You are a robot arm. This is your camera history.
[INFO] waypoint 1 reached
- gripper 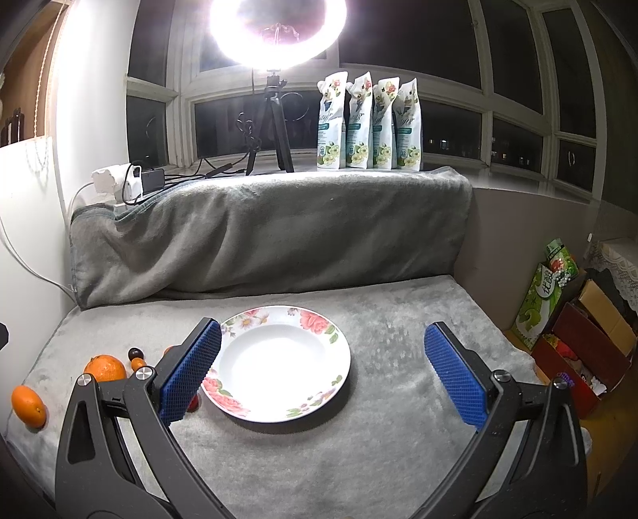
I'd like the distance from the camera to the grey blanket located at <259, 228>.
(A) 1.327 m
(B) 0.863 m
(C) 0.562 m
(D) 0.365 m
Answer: D
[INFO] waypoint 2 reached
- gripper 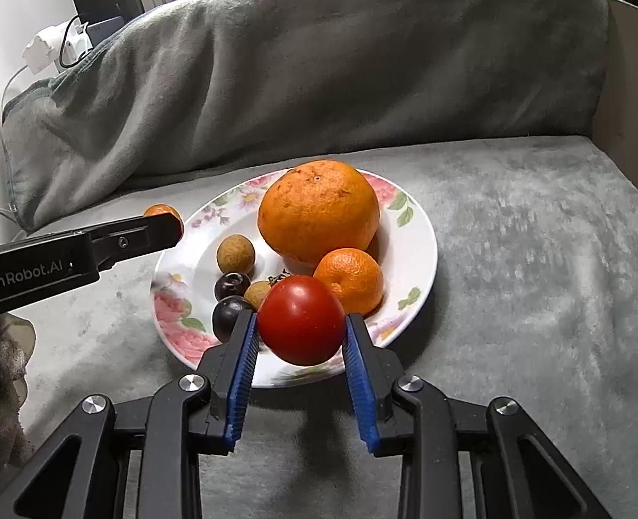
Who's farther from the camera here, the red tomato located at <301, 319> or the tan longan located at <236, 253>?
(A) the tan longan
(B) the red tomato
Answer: A
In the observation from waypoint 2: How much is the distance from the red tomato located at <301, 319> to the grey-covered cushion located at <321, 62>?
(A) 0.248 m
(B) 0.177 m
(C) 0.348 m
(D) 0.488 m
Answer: A
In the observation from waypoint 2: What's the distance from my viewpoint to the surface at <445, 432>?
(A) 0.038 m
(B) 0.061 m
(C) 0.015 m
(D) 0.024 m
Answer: B
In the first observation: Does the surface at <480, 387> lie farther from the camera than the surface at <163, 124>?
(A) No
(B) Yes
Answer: A
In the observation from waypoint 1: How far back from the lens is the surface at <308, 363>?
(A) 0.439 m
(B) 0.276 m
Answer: B
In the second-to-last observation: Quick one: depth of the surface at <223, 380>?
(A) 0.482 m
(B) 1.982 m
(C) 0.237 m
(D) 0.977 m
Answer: C
